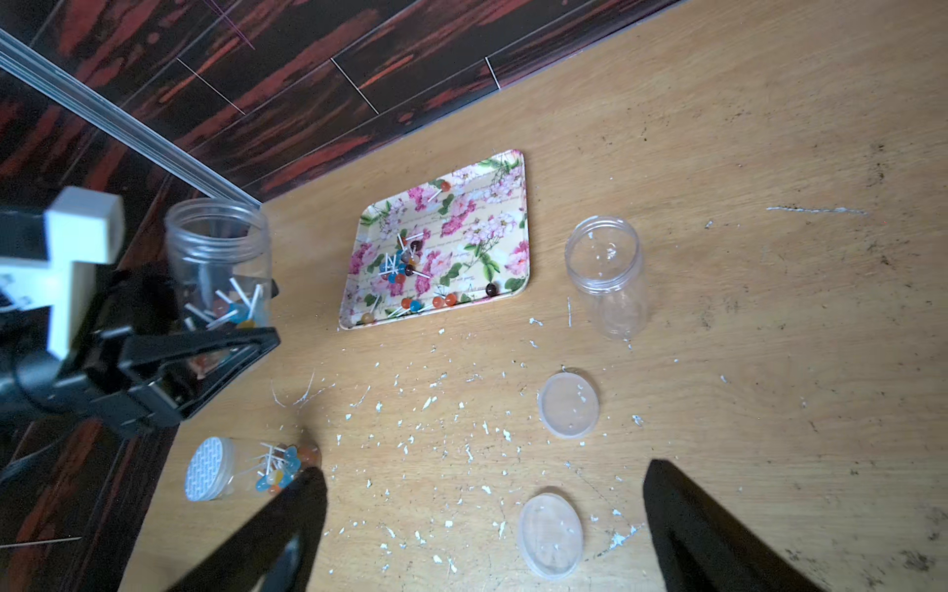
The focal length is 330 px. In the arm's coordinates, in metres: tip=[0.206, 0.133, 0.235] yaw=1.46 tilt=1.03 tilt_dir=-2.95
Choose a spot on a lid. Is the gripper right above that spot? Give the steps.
Lid: at (551, 531)
Spot straight below the gripper: (605, 484)
Gap right in the picture ≈ -0.049 m
Gap up in the picture ≈ -0.033 m
Picture right, in the arm's axes = (cos(yaw), sin(yaw)) = (cos(1.46), sin(1.46)) = (0.111, 0.994)
Picture up, in the arm's axes = (-sin(yaw), cos(yaw)) = (-0.994, 0.111)
Move = gap right · picture right + gap up · picture up = -0.049 · (0.111, 0.994) + (-0.033) · (-0.994, 0.111) = (0.027, -0.052) m
New position = tip + move = (0.206, 0.133) + (0.027, -0.052) = (0.233, 0.081) m
Distance to move = √(0.027² + (-0.052)²) = 0.059 m
Lined up (within 0.02 m)? 0.059 ≥ 0.02, so no
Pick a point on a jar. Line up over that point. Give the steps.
Jar: at (604, 249)
Spot straight below the gripper: (605, 484)
Gap right in the picture ≈ 0.039 m
Gap up in the picture ≈ 0.139 m
Picture right, in the arm's axes = (cos(yaw), sin(yaw)) = (cos(1.46), sin(1.46)) = (0.111, 0.994)
Picture up, in the arm's axes = (-sin(yaw), cos(yaw)) = (-0.994, 0.111)
Move = gap right · picture right + gap up · picture up = 0.039 · (0.111, 0.994) + 0.139 · (-0.994, 0.111) = (-0.134, 0.054) m
New position = tip + move = (0.206, 0.133) + (-0.134, 0.054) = (0.072, 0.187) m
Distance to move = √((-0.134)² + 0.054²) = 0.144 m
Lined up before moving (within 0.02 m)? 0.144 ≥ 0.02, so no
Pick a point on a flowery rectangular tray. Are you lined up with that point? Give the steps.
Flowery rectangular tray: at (465, 212)
Spot straight below the gripper: (605, 484)
Gap right in the picture ≈ -0.134 m
Gap up in the picture ≈ 0.316 m
Picture right, in the arm's axes = (cos(yaw), sin(yaw)) = (cos(1.46), sin(1.46)) = (0.111, 0.994)
Picture up, in the arm's axes = (-sin(yaw), cos(yaw)) = (-0.994, 0.111)
Move = gap right · picture right + gap up · picture up = -0.134 · (0.111, 0.994) + 0.316 · (-0.994, 0.111) = (-0.329, -0.098) m
New position = tip + move = (0.206, 0.133) + (-0.329, -0.098) = (-0.123, 0.035) m
Distance to move = √((-0.329)² + (-0.098)²) = 0.343 m
Lined up (within 0.02 m)? 0.343 ≥ 0.02, so no
